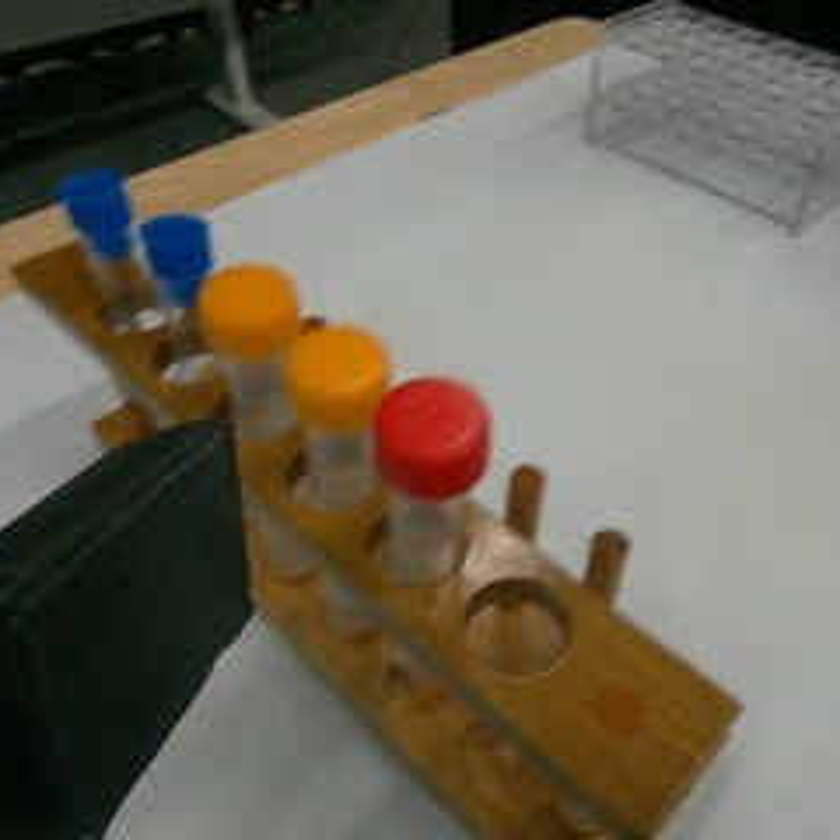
The orange-capped tube located at 250,295 and the red cap located at 428,414: which one is nearer to the camera?
The red cap
Edge to edge, how wide is the red cap located at 428,414?
2.0 cm
